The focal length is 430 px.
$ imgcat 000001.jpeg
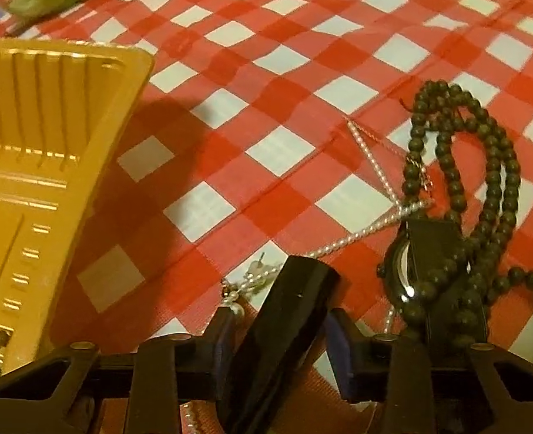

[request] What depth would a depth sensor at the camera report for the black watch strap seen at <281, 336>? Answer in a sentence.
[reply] The black watch strap seen at <281, 336> has a depth from the camera of 14.5 centimetres.
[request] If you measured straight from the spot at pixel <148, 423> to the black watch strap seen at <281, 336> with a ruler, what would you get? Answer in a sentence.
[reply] The direct distance between the spot at pixel <148, 423> and the black watch strap seen at <281, 336> works out to 8.6 centimetres.
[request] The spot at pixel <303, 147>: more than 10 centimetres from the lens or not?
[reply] yep
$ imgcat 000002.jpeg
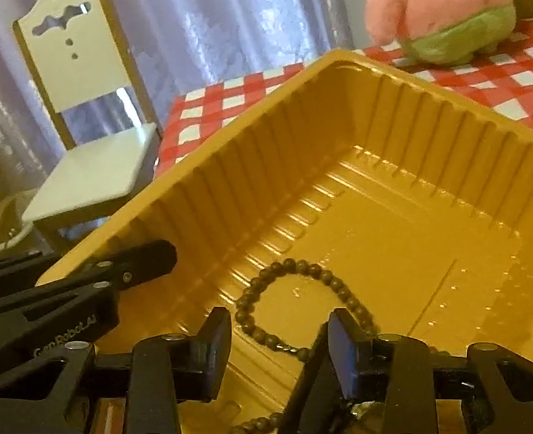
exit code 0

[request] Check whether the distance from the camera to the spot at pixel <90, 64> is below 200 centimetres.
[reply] yep
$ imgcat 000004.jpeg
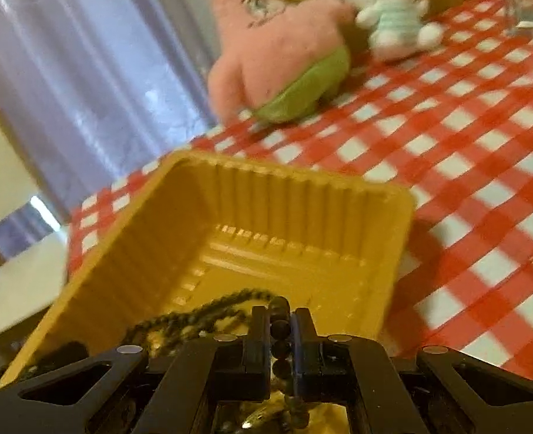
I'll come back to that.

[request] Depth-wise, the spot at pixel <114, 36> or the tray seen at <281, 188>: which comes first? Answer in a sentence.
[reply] Between the spot at pixel <114, 36> and the tray seen at <281, 188>, the one more in the foreground is the tray seen at <281, 188>.
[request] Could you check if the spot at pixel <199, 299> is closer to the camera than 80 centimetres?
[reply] yep
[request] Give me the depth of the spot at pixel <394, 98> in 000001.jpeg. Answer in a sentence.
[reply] The spot at pixel <394, 98> in 000001.jpeg is at a depth of 23.8 centimetres.
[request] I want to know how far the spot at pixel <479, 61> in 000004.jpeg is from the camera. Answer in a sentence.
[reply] The spot at pixel <479, 61> in 000004.jpeg appears at a camera distance of 50.8 centimetres.
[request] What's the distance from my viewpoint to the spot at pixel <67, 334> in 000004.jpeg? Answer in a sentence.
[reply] Relative to the camera, the spot at pixel <67, 334> in 000004.jpeg sits at a depth of 28.6 centimetres.
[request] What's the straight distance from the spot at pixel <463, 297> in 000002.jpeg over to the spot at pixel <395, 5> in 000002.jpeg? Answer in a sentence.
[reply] The Euclidean distance from the spot at pixel <463, 297> in 000002.jpeg to the spot at pixel <395, 5> in 000002.jpeg measures 32.3 centimetres.
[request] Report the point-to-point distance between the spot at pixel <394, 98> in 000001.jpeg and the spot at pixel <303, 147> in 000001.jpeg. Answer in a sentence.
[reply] Between the spot at pixel <394, 98> in 000001.jpeg and the spot at pixel <303, 147> in 000001.jpeg, the distance is 6.3 centimetres.
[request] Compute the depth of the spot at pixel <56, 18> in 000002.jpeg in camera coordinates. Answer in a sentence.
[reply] The distance between the lens and the spot at pixel <56, 18> in 000002.jpeg is 120.8 centimetres.
